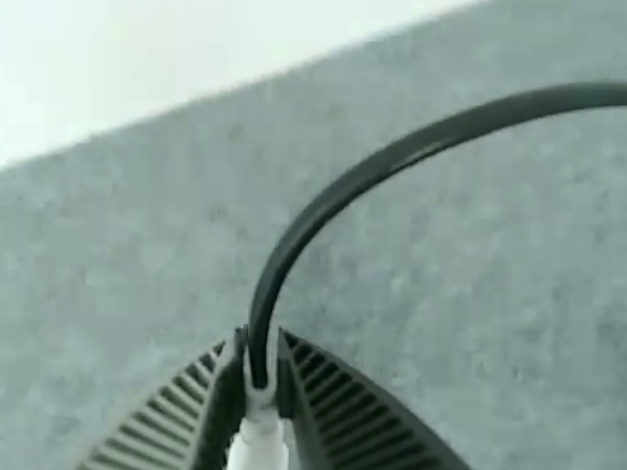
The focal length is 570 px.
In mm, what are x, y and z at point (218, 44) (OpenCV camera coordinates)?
(-52, -103, 314)

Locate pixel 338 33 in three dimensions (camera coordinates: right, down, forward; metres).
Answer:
(0.014, -0.112, 0.323)

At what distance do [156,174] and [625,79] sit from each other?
0.28 metres

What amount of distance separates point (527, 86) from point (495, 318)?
13.8cm

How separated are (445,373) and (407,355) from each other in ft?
0.07

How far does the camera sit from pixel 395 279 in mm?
289

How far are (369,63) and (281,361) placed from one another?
9.29 inches

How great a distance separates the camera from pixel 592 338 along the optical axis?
296 millimetres

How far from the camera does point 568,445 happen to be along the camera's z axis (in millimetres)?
279

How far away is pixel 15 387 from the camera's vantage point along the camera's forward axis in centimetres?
25.5

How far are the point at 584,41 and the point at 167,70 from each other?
243 millimetres

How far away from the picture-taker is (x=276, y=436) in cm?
13.1

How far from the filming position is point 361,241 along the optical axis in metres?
0.29

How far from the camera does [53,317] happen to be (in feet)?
0.87

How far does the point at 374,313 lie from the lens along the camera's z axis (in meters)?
0.28

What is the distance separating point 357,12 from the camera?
326mm

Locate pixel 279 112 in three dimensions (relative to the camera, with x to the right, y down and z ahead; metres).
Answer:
(-0.018, -0.065, 0.306)

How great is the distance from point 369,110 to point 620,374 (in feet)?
0.60
